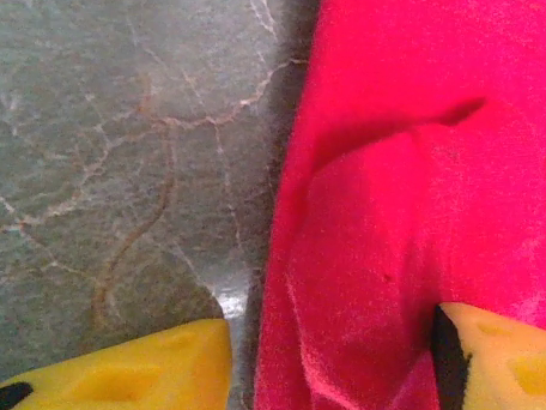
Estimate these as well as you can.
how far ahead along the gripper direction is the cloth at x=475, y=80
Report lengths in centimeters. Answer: roughly 2.9 centimeters
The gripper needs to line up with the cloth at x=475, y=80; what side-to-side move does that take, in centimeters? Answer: 3.1 centimeters to the right
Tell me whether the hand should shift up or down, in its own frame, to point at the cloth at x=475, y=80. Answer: up
